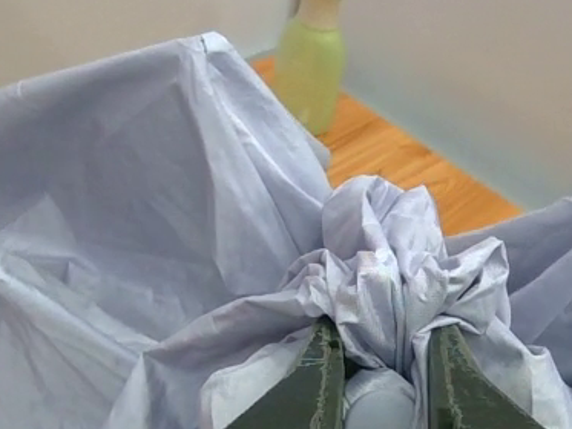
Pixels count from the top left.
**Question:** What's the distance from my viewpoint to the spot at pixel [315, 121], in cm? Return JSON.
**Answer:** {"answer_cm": 84.9}

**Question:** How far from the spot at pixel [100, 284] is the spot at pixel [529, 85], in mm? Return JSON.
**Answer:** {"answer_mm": 723}

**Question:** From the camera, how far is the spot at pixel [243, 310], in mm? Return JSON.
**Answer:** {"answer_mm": 149}

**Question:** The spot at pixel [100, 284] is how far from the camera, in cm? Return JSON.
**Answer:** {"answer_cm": 21.0}

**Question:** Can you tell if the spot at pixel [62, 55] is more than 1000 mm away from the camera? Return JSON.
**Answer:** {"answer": false}

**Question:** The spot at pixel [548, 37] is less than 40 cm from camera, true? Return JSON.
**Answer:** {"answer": false}

